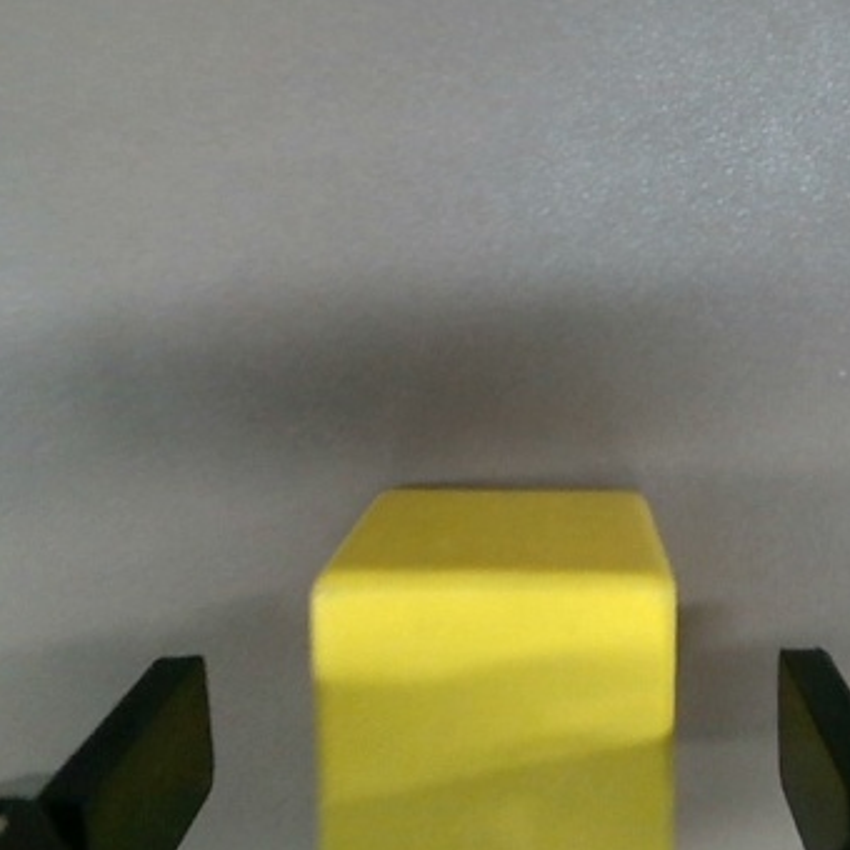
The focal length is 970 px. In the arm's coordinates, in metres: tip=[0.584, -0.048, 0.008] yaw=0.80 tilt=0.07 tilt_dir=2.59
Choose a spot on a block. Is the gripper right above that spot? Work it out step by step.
Block: pixel (496, 681)
Where the gripper would land: (494, 671)
Gap right in the image ~ 0.002 m
Gap up in the image ~ 0.012 m
Image right, in the arm's axes = (cos(yaw), sin(yaw)) = (cos(0.80), sin(0.80)) = (0.697, 0.717)
Image up, in the arm's axes = (-sin(yaw), cos(yaw)) = (-0.717, 0.697)
Move = gap right * image right + gap up * image up = 0.002 * (0.697, 0.717) + 0.012 * (-0.717, 0.697) = (-0.007, 0.010) m
Goal = tip + move = (0.584, -0.048) + (-0.007, 0.010) = (0.577, -0.038) m
Length of the move = sqrt((-0.007)**2 + 0.010**2) = 0.012 m
Lined up (within 0.02 m)? 0.012 < 0.02, so yes
